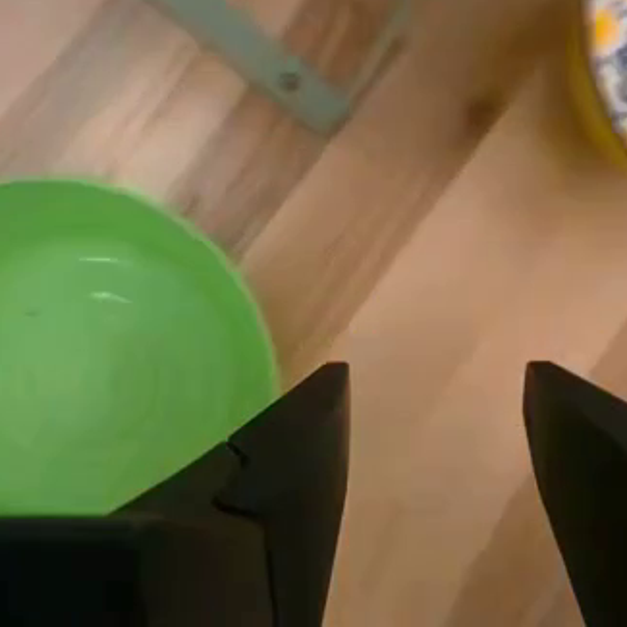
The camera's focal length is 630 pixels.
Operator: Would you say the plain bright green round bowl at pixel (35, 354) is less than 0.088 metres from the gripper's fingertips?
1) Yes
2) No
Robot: 2) No
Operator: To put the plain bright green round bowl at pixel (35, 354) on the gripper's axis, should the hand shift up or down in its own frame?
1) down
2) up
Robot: 1) down
